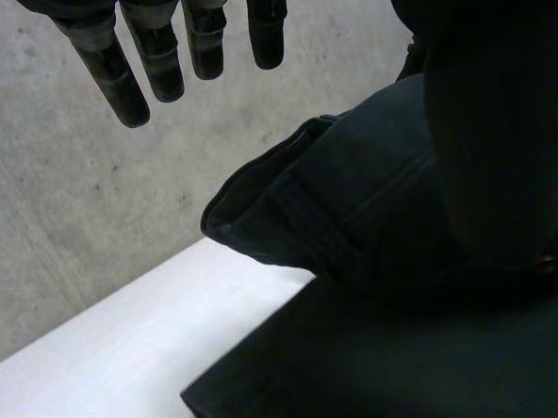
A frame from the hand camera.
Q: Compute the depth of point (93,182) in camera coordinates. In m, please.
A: 0.548 m
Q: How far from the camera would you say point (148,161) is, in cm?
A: 59.4 cm
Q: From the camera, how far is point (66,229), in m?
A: 0.527 m
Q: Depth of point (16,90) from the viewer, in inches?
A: 19.4 in
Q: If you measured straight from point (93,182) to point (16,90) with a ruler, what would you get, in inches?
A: 6.0 in
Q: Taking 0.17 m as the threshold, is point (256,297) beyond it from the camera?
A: yes
